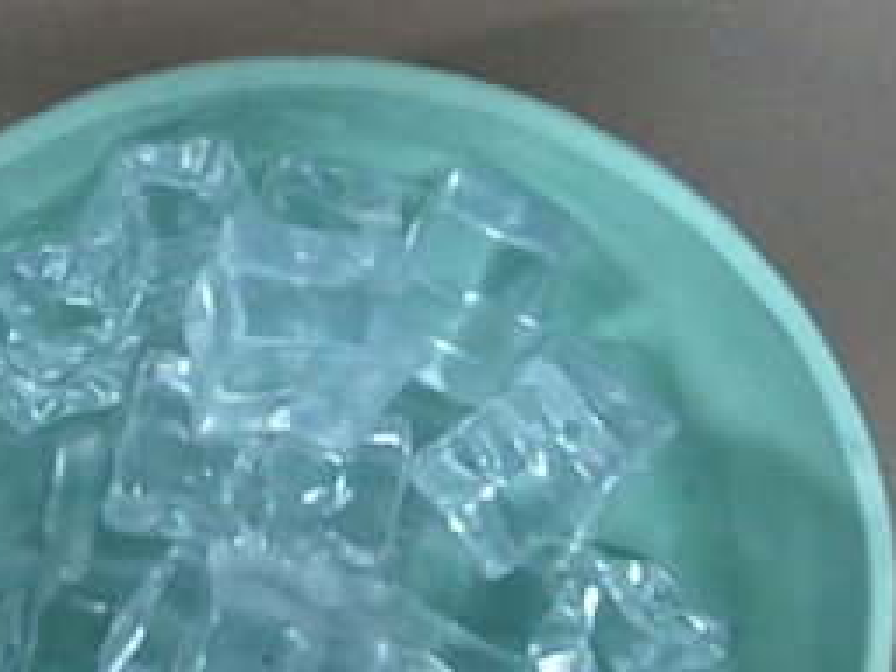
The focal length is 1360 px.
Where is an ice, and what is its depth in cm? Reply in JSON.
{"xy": [299, 330], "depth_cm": 17.5}
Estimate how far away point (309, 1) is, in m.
0.192
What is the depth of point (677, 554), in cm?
18.7
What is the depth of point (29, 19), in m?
0.194
